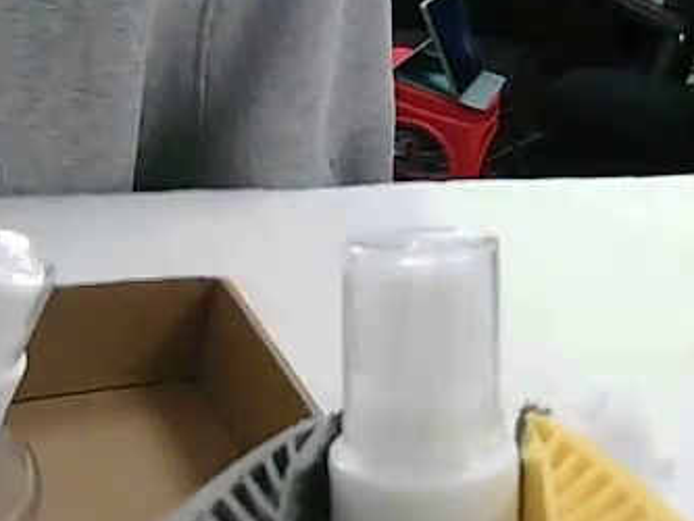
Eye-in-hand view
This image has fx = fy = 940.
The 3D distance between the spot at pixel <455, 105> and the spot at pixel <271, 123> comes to 1.1 m.
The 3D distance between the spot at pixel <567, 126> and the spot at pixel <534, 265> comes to 1.2 m.
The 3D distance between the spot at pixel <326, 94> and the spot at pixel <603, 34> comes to 1.9 m.
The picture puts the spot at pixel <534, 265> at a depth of 0.6 m.
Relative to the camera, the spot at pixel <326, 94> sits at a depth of 0.5 m.
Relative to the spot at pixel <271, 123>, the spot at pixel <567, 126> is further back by 1.2 m.
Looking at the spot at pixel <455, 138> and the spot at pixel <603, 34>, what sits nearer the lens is the spot at pixel <455, 138>.
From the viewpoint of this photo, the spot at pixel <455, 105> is 1.6 m away.
